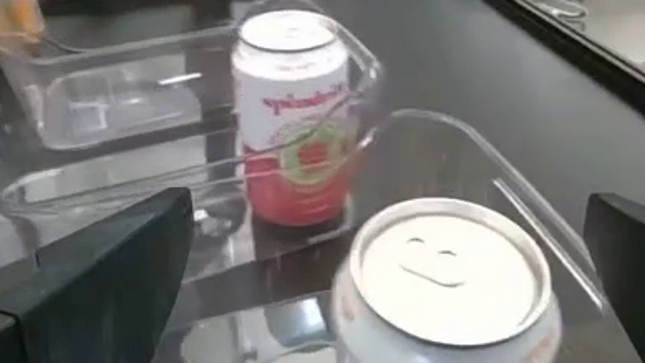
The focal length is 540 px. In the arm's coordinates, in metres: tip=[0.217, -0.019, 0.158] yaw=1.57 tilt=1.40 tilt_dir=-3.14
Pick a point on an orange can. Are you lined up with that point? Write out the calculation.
Orange can: pixel (445, 285)
Spot straight below the gripper: (392, 338)
Error right in the image ≈ 0.015 m
Error up in the image ≈ 0.015 m
Image right, in the arm's axes = (cos(yaw), sin(yaw)) = (cos(1.57), sin(1.57)) = (0.001, 1.000)
Image up, in the arm's axes = (-sin(yaw), cos(yaw)) = (-1.000, 0.001)
Move = error right × image right + error up × image up = 0.015 × (0.001, 1.000) + 0.015 × (-1.000, 0.001) = (-0.015, 0.015) m
New position = tip + move = (0.217, -0.019) + (-0.015, 0.015) = (0.202, -0.004) m
Distance to move = √((-0.015)² + 0.015²) = 0.021 m
Lined up (within 0.02 m)? 0.021 ≥ 0.02, so no
